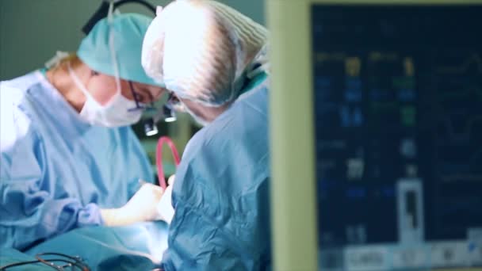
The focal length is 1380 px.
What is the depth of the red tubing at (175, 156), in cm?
337.4
